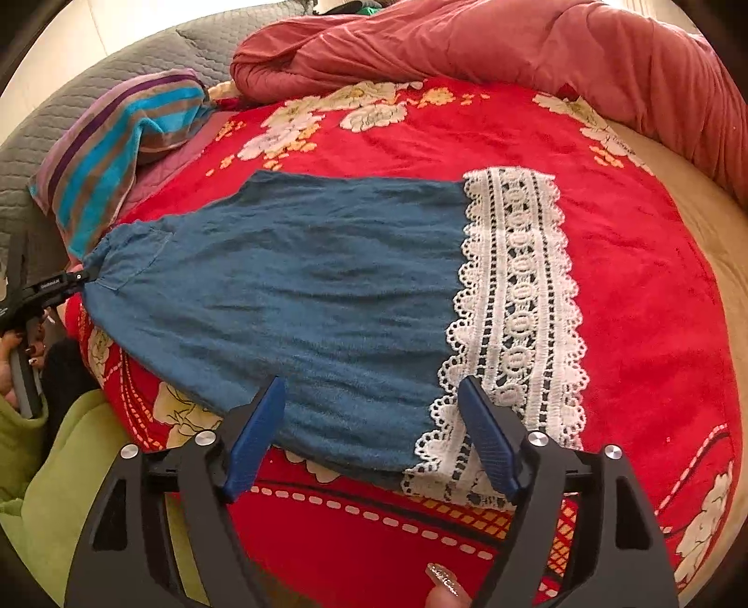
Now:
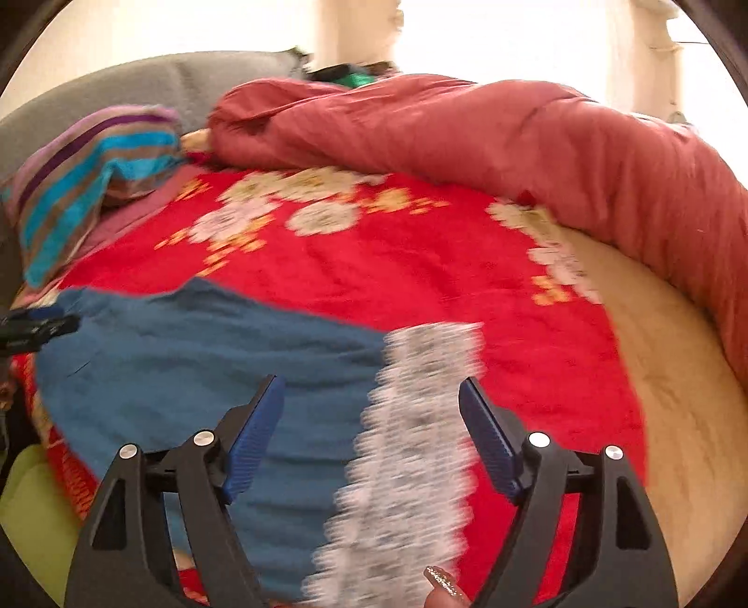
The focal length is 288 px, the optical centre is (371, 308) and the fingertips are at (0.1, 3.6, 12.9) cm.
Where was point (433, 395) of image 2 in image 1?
[527, 228]
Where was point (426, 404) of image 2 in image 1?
[522, 236]
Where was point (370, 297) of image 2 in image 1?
[438, 164]
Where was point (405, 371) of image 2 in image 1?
[492, 208]
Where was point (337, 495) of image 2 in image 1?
[449, 331]
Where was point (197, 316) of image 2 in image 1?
[262, 205]
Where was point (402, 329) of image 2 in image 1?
[481, 170]
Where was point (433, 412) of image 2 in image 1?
[531, 243]
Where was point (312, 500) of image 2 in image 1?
[422, 342]
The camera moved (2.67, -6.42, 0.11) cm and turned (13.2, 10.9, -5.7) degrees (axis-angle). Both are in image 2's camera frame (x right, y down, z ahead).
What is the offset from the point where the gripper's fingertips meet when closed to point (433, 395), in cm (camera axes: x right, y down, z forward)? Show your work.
Match in image 1: (527, 228)
Lens distortion: too large to triangulate
Depth by eye: about 17.6 cm
Right of the camera: about 4.0 cm
Down from the camera: about 5.6 cm
Offset = (right, down, depth) - fingertips = (4.0, 5.6, 17.6) - (0.1, 3.6, 12.9) = (3.9, 2.0, 4.7) cm
Is that point where the fingertips would close? no
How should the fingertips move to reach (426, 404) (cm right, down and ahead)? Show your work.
Match in image 1: (522, 236)
Lens distortion: too large to triangulate
Depth by eye: about 17.3 cm
Right of the camera: about 3.5 cm
Down from the camera: about 6.1 cm
Offset = (right, down, depth) - fingertips = (3.5, 6.1, 17.3) - (0.1, 3.6, 12.9) = (3.4, 2.5, 4.4) cm
Is that point where the fingertips would close? no
